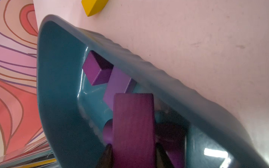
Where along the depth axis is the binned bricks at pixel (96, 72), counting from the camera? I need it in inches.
6.1in

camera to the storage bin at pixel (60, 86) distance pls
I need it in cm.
21.0cm

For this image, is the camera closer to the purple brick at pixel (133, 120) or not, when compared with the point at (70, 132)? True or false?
True

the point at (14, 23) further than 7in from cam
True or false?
True

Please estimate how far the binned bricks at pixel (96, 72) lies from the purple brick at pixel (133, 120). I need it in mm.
89mm

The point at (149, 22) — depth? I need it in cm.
13.4cm

